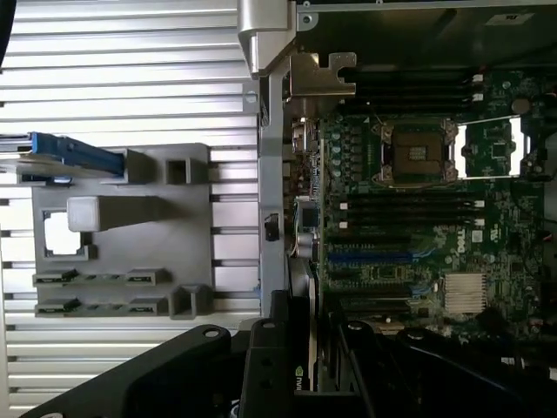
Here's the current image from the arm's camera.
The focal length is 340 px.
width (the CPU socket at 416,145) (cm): 7.7
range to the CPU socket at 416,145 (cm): 38.0
